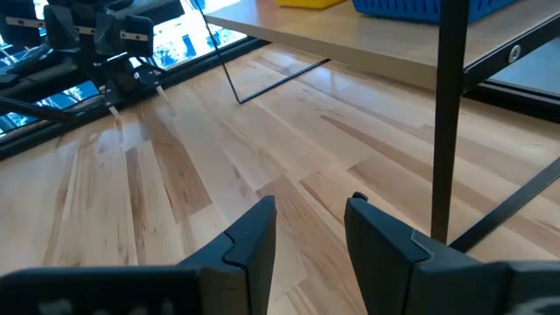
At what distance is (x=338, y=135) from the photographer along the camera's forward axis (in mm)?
355

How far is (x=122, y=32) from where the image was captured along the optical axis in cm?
45.2

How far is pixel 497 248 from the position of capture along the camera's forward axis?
0.663ft

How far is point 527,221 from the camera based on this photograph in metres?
0.212

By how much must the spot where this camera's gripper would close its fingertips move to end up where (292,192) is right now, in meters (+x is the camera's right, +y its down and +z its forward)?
(-0.002, 0.016, 0.187)

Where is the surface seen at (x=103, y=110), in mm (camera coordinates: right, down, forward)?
(-398, -105, 619)

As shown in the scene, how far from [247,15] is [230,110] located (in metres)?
0.184

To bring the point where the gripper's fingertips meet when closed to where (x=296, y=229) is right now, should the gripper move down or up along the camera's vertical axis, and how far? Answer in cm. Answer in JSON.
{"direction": "down", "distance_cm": 4.6}

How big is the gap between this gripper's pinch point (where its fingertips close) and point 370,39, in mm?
115

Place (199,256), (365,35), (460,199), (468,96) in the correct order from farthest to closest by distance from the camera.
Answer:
(468,96)
(460,199)
(365,35)
(199,256)

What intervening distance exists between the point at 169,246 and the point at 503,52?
293mm

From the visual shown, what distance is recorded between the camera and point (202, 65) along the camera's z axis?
68.6 cm

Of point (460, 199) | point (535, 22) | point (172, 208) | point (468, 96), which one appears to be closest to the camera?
point (535, 22)

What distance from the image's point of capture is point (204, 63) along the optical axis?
68.8cm

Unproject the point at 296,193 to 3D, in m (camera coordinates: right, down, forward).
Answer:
(0.013, 0.036, 0.294)

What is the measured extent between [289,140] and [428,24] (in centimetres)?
22.9

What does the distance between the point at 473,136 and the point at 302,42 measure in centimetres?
21.2

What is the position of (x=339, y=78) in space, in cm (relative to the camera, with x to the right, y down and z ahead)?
(9.3, -13.5, 47.7)

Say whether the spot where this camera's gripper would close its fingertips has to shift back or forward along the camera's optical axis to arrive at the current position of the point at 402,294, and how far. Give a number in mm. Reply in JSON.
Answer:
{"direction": "back", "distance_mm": 45}

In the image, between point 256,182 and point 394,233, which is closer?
point 394,233

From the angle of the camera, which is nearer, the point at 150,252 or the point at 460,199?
the point at 460,199

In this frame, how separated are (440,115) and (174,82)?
0.651 metres

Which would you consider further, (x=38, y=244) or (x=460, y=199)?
(x=38, y=244)

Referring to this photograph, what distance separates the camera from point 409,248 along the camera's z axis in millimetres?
65

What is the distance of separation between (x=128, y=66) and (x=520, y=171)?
0.692 meters

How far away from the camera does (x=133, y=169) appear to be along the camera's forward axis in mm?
411

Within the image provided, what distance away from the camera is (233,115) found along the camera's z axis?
1.531ft
